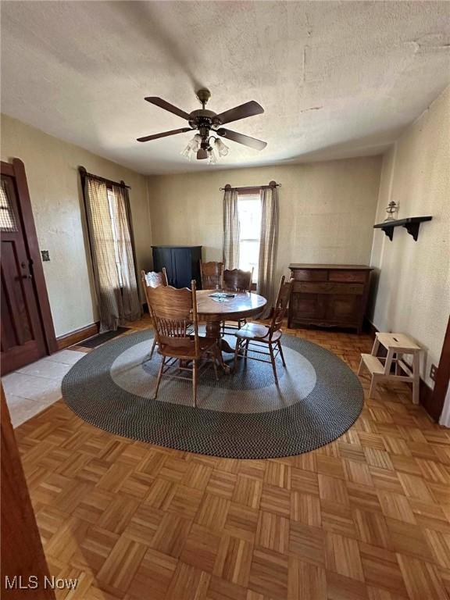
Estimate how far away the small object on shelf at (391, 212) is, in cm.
291.4
